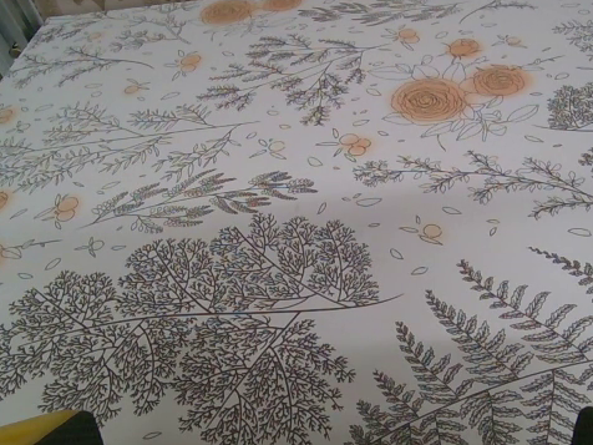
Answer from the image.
1. If you stretched a string from the surface at (x=90, y=388) straight to the surface at (x=204, y=71), how long would it be (mm)? Leave out the unit.
209
2. Out of the surface at (x=90, y=388) and the surface at (x=588, y=96), which is closer in?
surface at (x=90, y=388)
3. What is the distance between the camera and the surface at (x=339, y=165) (mm)? Leave out the unit.
239
